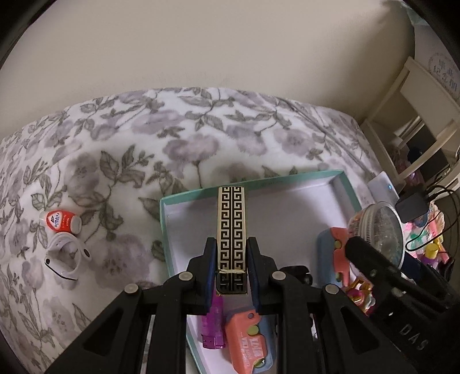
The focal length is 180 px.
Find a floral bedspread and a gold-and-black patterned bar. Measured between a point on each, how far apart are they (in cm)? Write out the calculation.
Floral bedspread: at (104, 158), depth ≈ 18.3 cm
Gold-and-black patterned bar: at (230, 277), depth ≈ 10.2 cm
Difference in the image plane ≈ 19.0 cm
Depth difference = 18.3 - 10.2 = 8.1 cm
Total distance = √(difference in the image plane² + depth difference²) = √(19.0² + 8.1²) = 20.7 cm
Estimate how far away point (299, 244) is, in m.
0.18
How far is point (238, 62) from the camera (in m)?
0.25
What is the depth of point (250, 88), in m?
0.30
